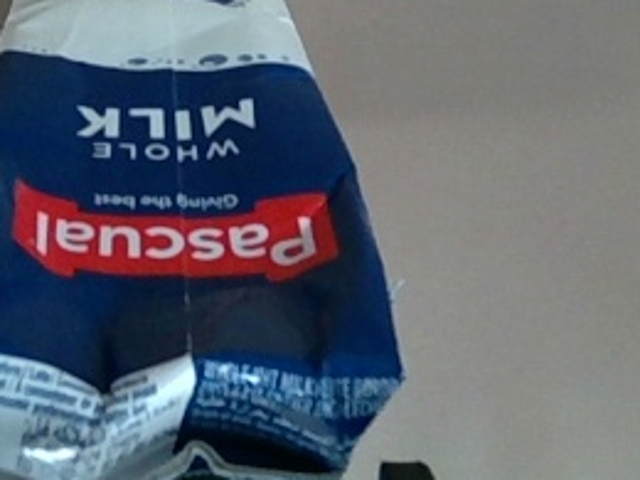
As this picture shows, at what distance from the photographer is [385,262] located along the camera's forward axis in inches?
15.37

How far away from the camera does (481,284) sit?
1.340ft

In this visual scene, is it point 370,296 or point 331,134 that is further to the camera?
point 331,134

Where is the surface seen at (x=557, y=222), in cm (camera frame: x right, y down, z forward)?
(9.2, -0.8, 39.8)

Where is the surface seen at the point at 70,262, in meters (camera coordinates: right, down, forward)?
(-0.040, 0.004, 0.152)

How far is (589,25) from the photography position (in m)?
0.347

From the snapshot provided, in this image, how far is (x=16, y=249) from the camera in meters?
0.151

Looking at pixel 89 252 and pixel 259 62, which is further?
pixel 259 62

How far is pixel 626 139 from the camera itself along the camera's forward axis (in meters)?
0.380

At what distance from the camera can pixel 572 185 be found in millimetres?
388

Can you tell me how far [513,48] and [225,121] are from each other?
188mm

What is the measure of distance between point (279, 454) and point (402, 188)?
0.761ft

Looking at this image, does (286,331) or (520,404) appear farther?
(520,404)

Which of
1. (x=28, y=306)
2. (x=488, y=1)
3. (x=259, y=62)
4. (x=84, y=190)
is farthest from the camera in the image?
(x=488, y=1)

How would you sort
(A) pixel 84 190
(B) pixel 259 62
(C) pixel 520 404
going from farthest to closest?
(C) pixel 520 404 → (B) pixel 259 62 → (A) pixel 84 190

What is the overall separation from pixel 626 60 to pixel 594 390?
167 mm

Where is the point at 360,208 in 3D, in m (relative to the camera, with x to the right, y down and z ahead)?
(0.007, -0.006, 0.170)

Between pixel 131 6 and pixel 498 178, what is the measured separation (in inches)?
7.72

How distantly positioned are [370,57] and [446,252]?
0.096 meters

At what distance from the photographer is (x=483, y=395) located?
17.64 inches

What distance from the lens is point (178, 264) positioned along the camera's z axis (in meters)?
0.155

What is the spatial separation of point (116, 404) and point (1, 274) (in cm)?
3.0

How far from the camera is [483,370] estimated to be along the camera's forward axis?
43.8cm
